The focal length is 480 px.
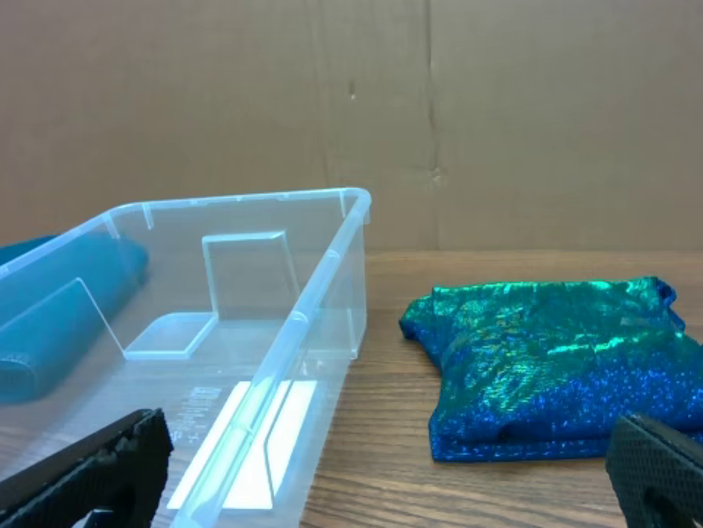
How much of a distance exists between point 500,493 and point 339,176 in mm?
456

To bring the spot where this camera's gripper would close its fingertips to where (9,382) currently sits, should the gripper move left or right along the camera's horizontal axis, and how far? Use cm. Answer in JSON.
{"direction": "left", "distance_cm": 27.0}

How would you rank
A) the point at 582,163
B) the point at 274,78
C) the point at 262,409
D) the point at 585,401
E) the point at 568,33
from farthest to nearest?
the point at 274,78 > the point at 582,163 > the point at 568,33 > the point at 585,401 > the point at 262,409

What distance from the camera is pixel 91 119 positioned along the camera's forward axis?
72.7 cm

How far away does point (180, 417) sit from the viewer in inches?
15.64

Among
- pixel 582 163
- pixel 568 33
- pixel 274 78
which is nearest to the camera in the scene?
pixel 568 33

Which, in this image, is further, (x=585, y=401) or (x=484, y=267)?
(x=484, y=267)

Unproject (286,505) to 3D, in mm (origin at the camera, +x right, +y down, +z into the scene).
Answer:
(-37, 139, 277)

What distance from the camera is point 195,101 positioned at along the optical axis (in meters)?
0.664

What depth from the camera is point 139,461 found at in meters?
0.088

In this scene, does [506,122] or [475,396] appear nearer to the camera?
[475,396]

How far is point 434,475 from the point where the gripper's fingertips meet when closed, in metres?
0.243

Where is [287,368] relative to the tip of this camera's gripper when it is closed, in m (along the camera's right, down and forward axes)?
(-0.038, 0.017, 0.141)

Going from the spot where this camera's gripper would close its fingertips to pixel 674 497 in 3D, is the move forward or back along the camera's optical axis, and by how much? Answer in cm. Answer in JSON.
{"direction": "back", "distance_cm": 2.3}

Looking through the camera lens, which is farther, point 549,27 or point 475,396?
point 549,27

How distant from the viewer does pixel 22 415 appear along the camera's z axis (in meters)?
0.393

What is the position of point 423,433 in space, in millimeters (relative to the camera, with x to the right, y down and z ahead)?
(54, 124, 345)

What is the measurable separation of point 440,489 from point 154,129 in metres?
0.624

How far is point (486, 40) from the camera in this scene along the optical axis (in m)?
0.526

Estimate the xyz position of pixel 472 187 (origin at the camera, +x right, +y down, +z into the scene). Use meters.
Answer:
(0.155, -0.098, 0.597)

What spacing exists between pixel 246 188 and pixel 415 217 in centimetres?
24.8

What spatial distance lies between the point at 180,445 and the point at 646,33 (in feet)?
1.936

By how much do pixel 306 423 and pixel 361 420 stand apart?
0.219 ft

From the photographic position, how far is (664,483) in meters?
0.074

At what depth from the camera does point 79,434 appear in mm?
397

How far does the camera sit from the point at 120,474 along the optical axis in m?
0.082

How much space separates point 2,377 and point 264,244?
235 millimetres
